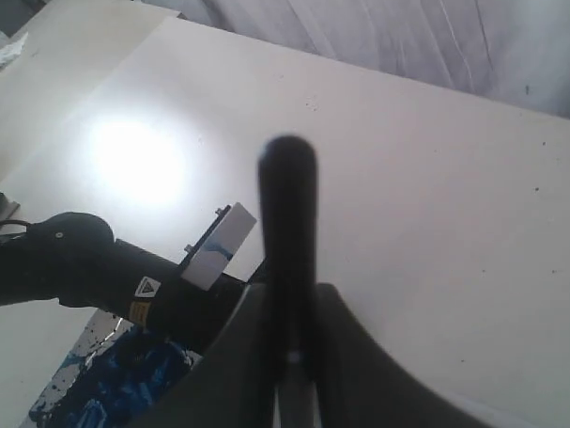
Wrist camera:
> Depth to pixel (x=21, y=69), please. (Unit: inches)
67.6 inches
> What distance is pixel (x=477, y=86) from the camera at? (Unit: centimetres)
63.3 centimetres
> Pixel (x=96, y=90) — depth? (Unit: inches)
43.5 inches
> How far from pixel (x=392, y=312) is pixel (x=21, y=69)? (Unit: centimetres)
182.2 centimetres
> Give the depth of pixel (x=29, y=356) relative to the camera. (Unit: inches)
24.4 inches
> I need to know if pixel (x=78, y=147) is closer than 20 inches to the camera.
No
